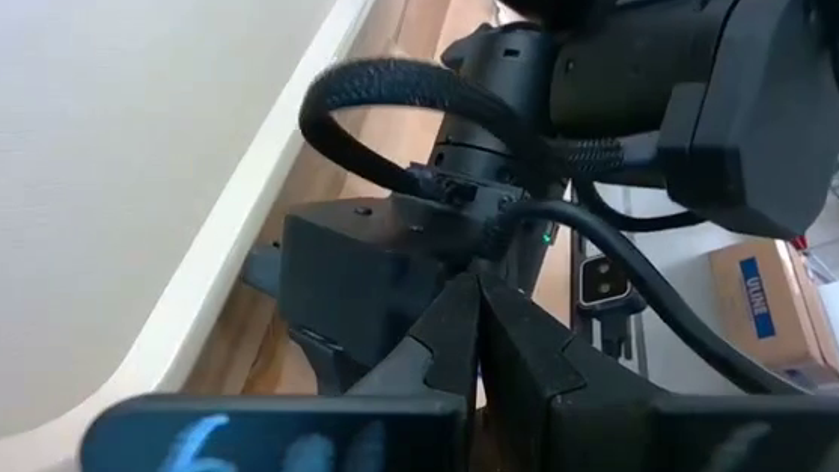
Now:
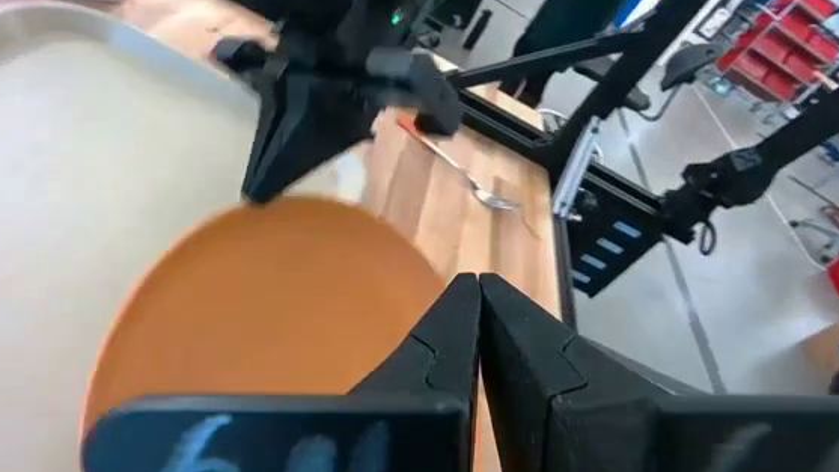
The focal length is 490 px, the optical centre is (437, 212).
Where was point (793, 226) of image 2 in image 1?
hidden
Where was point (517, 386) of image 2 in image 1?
on the gripper
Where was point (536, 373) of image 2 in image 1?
on the gripper
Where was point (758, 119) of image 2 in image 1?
hidden
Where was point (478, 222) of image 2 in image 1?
hidden
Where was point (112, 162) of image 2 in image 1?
out of view
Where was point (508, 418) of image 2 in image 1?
on the gripper
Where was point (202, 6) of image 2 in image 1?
out of view
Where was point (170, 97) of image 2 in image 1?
out of view
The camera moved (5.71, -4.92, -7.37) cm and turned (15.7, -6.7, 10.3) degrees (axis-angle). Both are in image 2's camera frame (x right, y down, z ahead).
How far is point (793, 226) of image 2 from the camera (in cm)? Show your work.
Same point in image 1: hidden, so can't triangulate
Depth by eye ≈ 418.9 cm
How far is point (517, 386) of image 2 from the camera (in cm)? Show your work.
Same point in image 1: it moves with the camera, so can't triangulate
Depth by eye ≈ 7.3 cm
